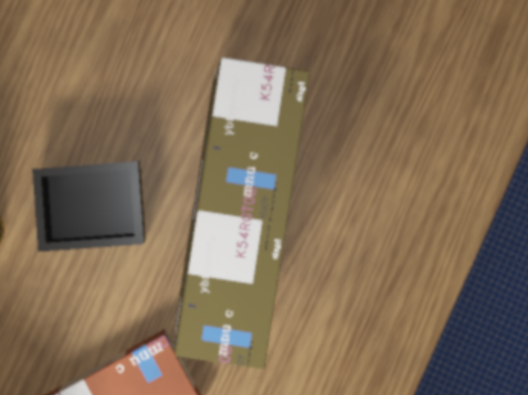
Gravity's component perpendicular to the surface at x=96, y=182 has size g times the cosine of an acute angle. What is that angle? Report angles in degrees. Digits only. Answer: 0
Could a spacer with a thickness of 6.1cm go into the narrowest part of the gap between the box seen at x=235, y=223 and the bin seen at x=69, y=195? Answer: No
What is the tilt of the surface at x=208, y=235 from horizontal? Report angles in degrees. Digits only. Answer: 0
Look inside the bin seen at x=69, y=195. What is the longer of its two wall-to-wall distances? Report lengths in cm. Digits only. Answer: 6.9
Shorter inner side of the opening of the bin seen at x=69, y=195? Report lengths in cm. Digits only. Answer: 5.2
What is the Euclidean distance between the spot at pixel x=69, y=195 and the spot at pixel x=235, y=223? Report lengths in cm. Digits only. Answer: 19.5
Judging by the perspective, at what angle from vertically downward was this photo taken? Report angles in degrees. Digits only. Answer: 6
